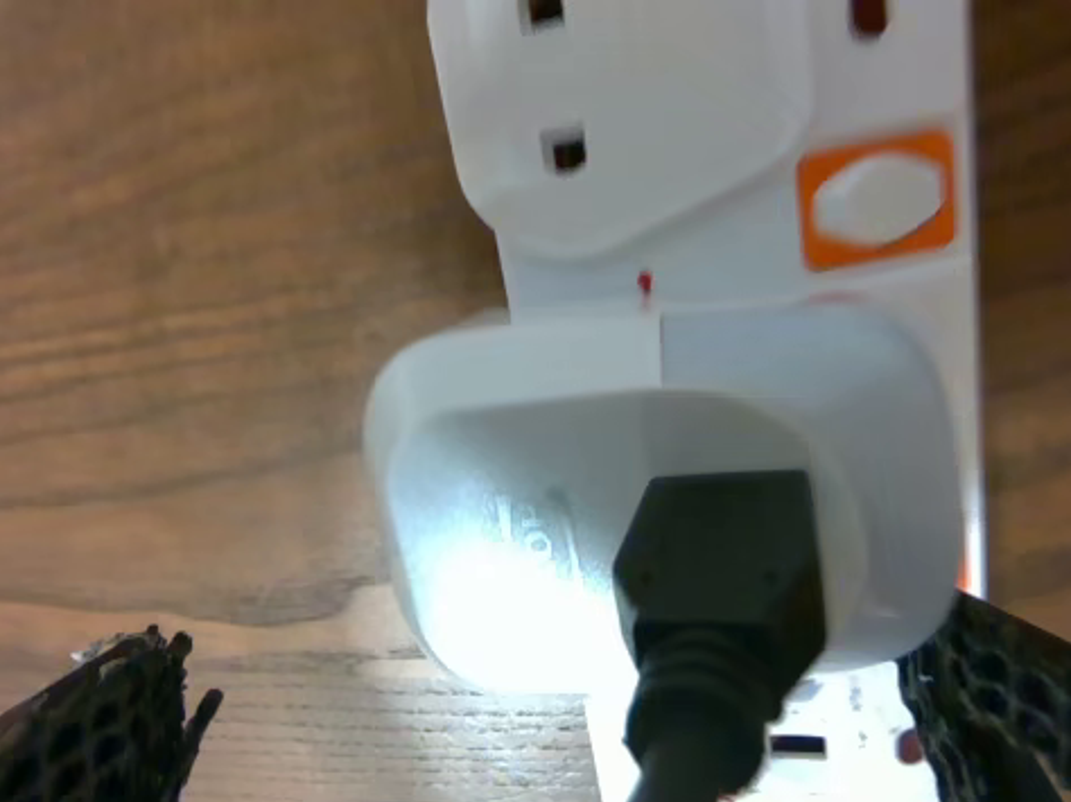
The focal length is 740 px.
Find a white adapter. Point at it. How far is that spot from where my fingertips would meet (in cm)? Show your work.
Where the fingertips would meet: at (511, 672), depth: about 9.5 cm
White adapter: at (712, 145), depth: about 9.6 cm
Ahead = object depth - fingertip depth = 9.6 - 9.5 = 0.1 cm
Right of the fingertips: about 2.6 cm
Down from the fingertips: about -6.9 cm
Straight-line distance = sqrt(ahead^2 + right^2 + down^2) = sqrt(0.1^2 + 2.6^2 + (-6.9)^2) = 7.4 cm
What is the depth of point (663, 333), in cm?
8.0
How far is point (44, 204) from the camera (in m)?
0.16
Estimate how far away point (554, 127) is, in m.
0.10
